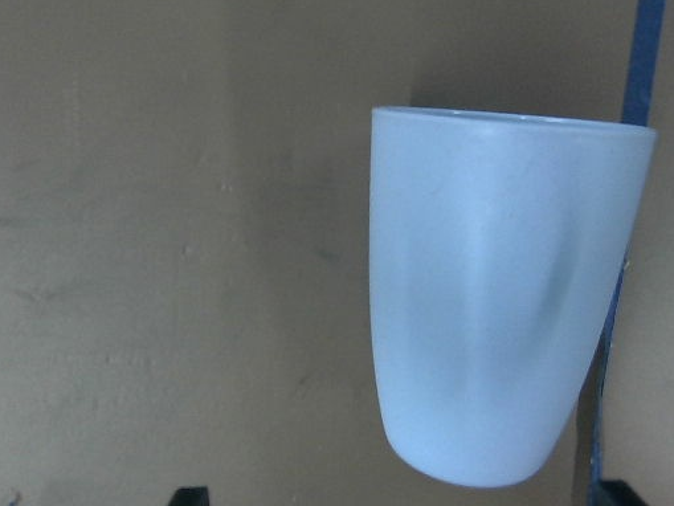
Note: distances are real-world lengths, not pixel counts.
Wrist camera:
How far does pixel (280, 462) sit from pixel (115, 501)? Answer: 6.3cm
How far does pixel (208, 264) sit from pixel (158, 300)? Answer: 2.2cm
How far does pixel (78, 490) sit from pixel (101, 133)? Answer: 13.1cm
